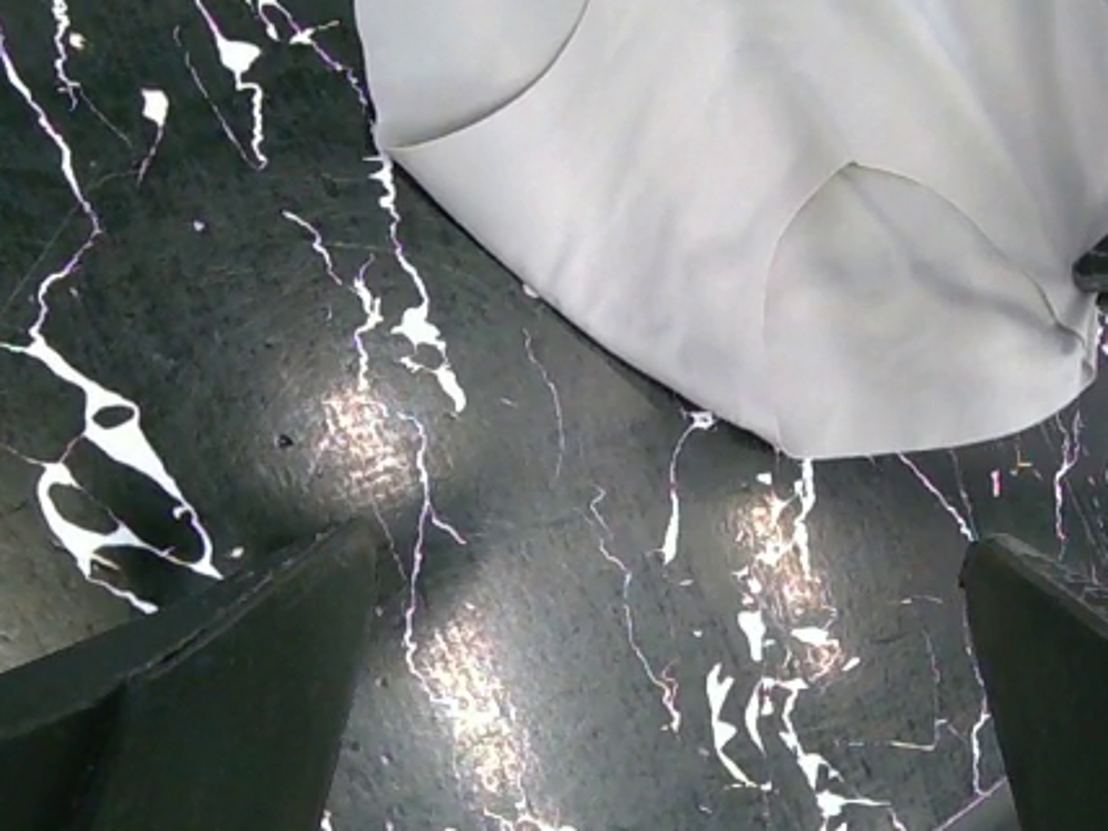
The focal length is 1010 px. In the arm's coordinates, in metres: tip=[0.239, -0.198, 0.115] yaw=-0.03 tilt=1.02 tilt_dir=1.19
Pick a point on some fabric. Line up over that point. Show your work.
Fabric: pixel (744, 60)
Where the gripper would land: (464, 519)
Gap right in the picture ≈ 0.074 m
Gap up in the picture ≈ 0.126 m
Picture right, in the arm's axes = (cos(yaw), sin(yaw)) = (cos(-0.03), sin(-0.03)) = (1.000, -0.030)
Picture up, in the arm's axes = (-sin(yaw), cos(yaw)) = (0.030, 1.000)
Move = gap right × picture right + gap up × picture up = 0.074 × (1.000, -0.030) + 0.126 × (0.030, 1.000) = (0.078, 0.124) m
Target = tip + move = (0.239, -0.198) + (0.078, 0.124) = (0.317, -0.074) m
Distance to move = √(0.078² + 0.124²) = 0.146 m
Lined up before moving (within 0.02 m)? 0.146 ≥ 0.02, so no
